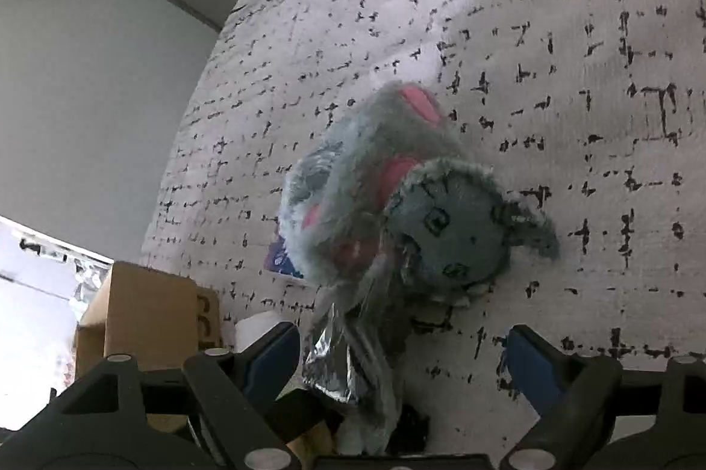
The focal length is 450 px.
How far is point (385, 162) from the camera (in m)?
0.170
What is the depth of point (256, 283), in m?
0.324
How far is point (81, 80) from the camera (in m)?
1.113
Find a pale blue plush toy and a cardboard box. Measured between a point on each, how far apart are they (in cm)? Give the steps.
Pale blue plush toy: at (390, 177), depth ~ 17.0 cm
Cardboard box: at (152, 316), depth ~ 29.4 cm
Gap across the image ~ 20.0 cm
Depth gap = 29.4 - 17.0 = 12.4 cm
Total distance = sqrt(gap across the image**2 + depth gap**2) = sqrt(20.0**2 + 12.4**2) = 23.5 cm
